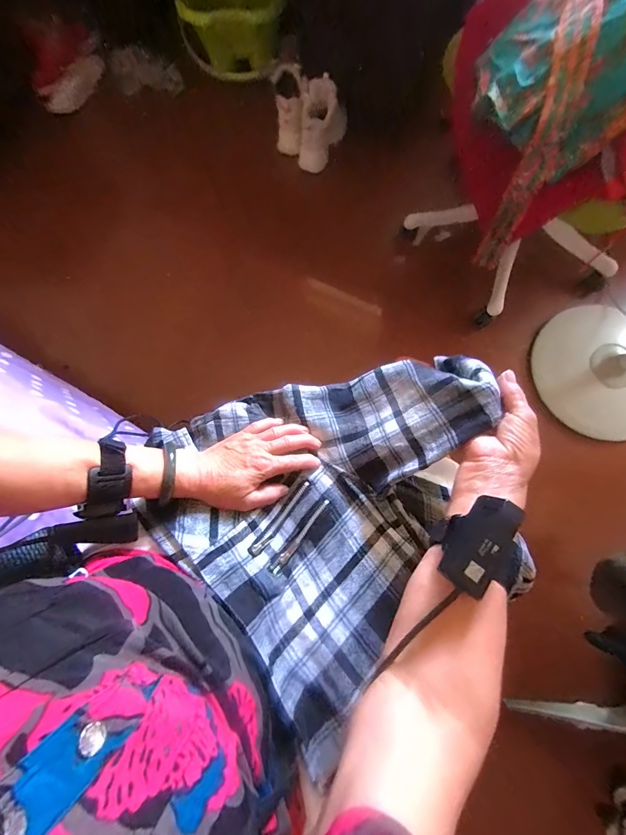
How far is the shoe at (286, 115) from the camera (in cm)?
108.9
